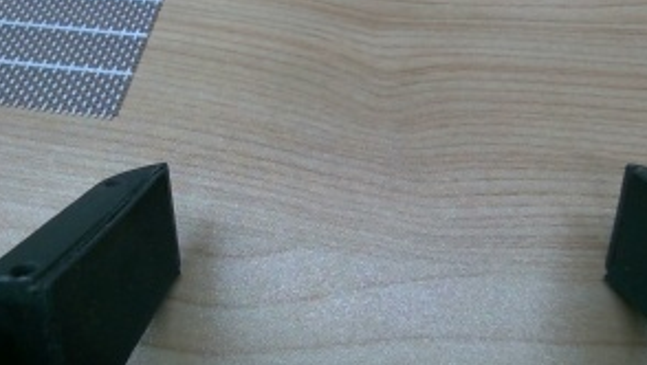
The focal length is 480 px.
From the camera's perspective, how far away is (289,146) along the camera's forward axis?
4.41 inches

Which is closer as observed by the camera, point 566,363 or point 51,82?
point 566,363

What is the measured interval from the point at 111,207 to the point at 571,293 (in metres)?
0.09

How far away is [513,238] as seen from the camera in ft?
0.33

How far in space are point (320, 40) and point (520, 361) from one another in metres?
0.09

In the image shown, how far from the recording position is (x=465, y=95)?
4.54 inches

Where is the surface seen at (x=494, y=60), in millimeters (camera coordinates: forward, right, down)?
(119, 44, -32)

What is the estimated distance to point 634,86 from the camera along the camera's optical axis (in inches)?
4.49

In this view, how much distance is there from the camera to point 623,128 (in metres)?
0.11

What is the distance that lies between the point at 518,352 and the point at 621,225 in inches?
1.22

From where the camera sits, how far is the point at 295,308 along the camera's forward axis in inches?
3.83

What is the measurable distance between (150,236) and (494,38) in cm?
9.7

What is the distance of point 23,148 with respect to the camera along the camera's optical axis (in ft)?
0.38

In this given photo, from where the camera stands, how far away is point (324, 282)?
9.9 centimetres

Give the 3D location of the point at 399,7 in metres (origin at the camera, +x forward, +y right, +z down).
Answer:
(0.128, 0.021, -0.048)

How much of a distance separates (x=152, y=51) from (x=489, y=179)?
0.297 feet

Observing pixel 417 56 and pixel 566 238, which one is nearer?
pixel 566 238

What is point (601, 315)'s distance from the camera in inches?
3.67

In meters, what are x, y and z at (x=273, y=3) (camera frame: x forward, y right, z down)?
(0.130, -0.014, -0.050)

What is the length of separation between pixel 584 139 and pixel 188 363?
99 mm
